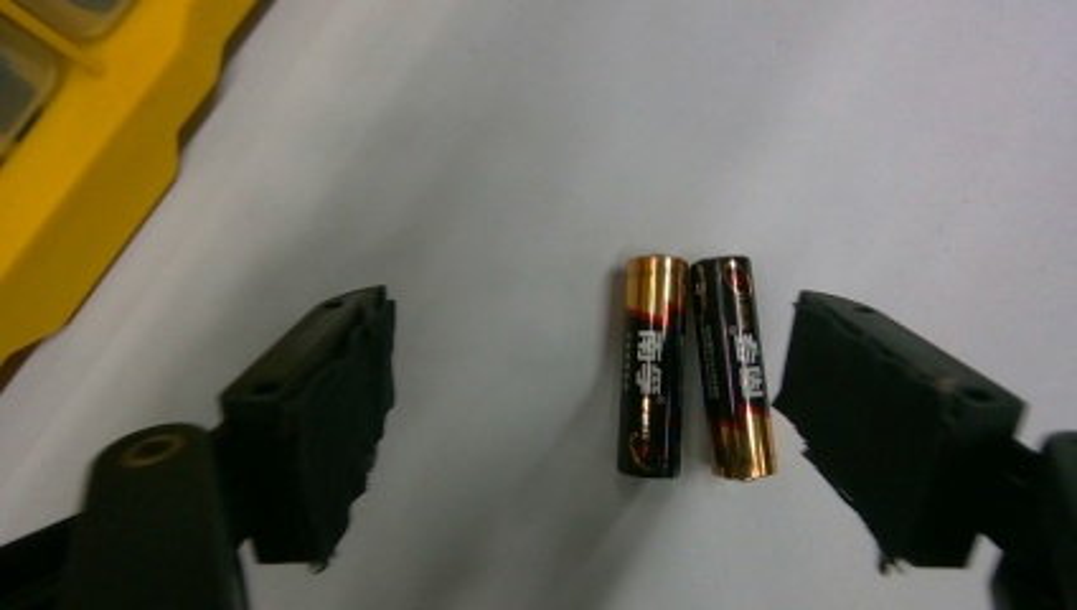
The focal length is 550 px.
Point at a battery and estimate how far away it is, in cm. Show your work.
Pixel: (656, 291)
Opposite edges: (647, 477), (658, 256)
Size in pixels = sqrt((658 - 647)**2 + (477 - 256)**2) = 221 px
True size ~ 4.9 cm
Distance = focal length * true size / size in pixels = 550 * 4.9 / 221 = 12.2 cm
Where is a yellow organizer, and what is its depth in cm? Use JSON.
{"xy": [110, 62], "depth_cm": 12.0}
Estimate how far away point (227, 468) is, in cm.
6.5
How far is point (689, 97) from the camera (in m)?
0.14
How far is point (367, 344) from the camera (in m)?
0.09
